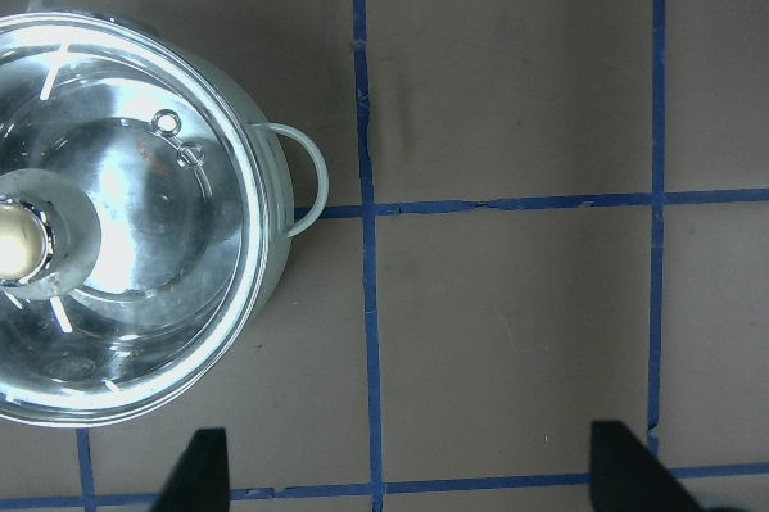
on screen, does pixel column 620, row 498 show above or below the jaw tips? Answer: below
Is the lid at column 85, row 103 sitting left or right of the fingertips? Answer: left
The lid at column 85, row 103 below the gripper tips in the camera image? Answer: no
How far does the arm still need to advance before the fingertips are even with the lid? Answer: 25.4 cm
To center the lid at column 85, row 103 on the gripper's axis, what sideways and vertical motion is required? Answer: left by 20.0 cm, then up by 11.6 cm
